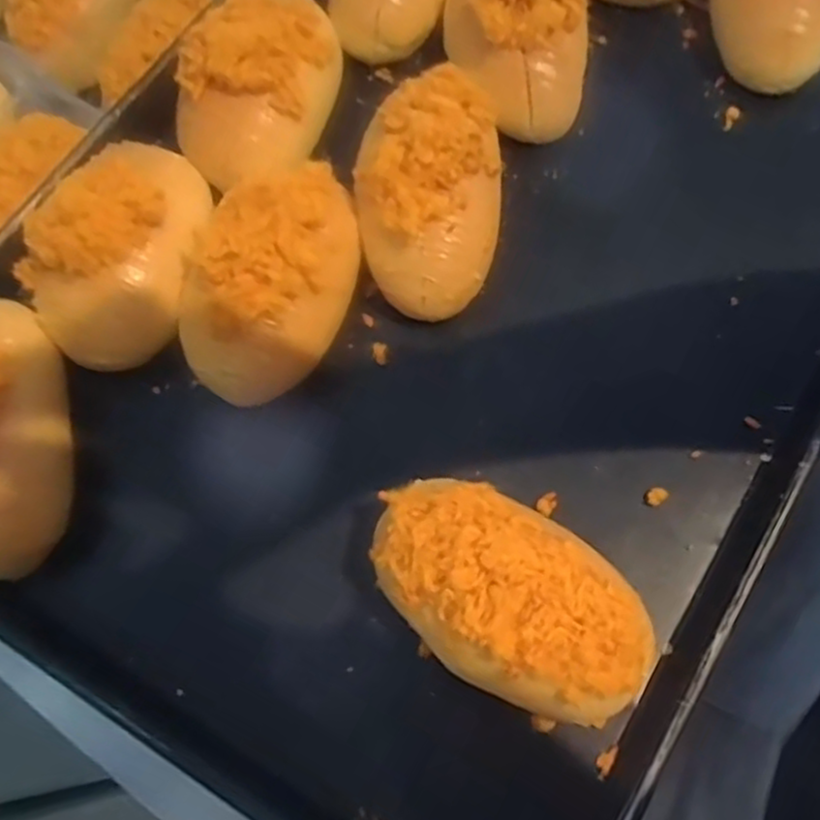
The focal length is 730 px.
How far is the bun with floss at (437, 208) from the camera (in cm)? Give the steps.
Opposite edges: (439, 63), (439, 322)
Real size: about 13.1 cm
Size in pixels = 322 - 63 = 259 px
Distance from the camera = focal length * real size / size in pixels = 730 * 13.1 / 259 = 36.9 cm
